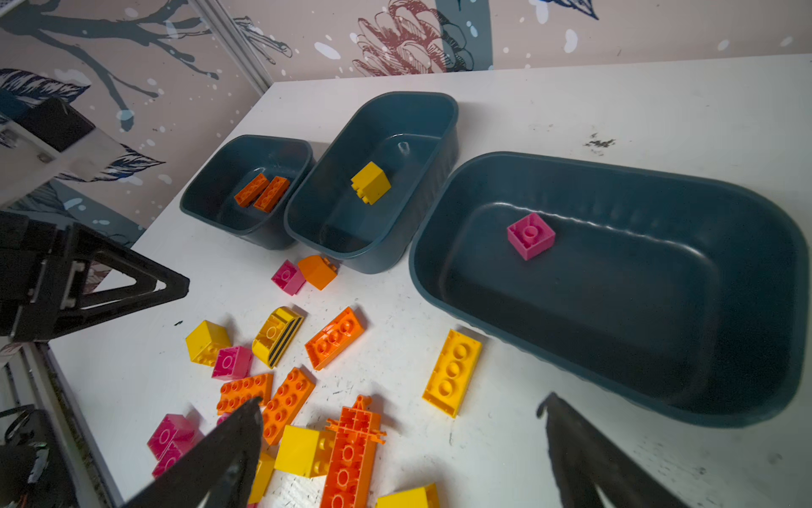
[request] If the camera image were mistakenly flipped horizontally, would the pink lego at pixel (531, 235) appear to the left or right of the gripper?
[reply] left
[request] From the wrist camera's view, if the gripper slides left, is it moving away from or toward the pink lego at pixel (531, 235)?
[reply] away from
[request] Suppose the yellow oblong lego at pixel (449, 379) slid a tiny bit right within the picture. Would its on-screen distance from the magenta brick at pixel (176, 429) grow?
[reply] yes
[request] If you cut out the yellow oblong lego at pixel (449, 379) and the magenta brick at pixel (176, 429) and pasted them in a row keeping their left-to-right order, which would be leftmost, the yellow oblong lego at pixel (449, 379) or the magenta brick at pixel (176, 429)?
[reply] the magenta brick
